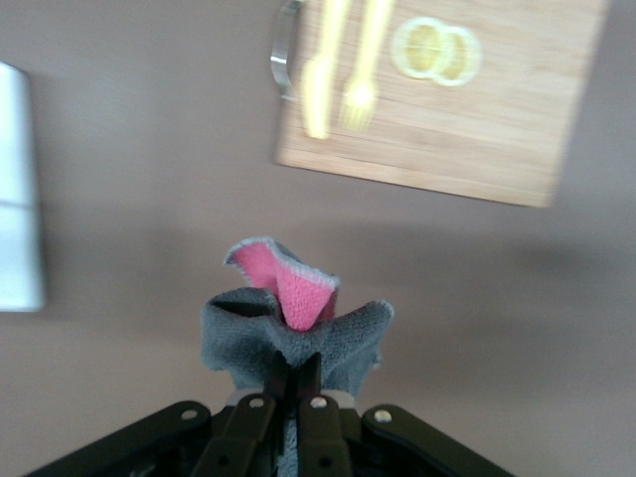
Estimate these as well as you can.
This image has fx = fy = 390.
Query: What's the distance to pixel (518, 124) from the camera position? In cm, please.
Result: 44.6 cm
Query: depth of pixel (128, 143)
In cm, please.
Result: 38.6 cm
Query: What's the distance from my viewpoint to pixel (607, 34)? In cm, please.
Result: 44.9 cm
Query: farther from camera: pixel (507, 87) or pixel (79, 19)?
Result: pixel (507, 87)
Query: Is pixel (556, 87) more distant from the camera than 21 cm? Yes or no?
Result: yes
Query: Give me the depth of pixel (16, 365). In cm, please.
Result: 41.6 cm
Query: Give the 3D distance separating pixel (607, 34) and pixel (128, 143). In cm, please.
Result: 55.3 cm
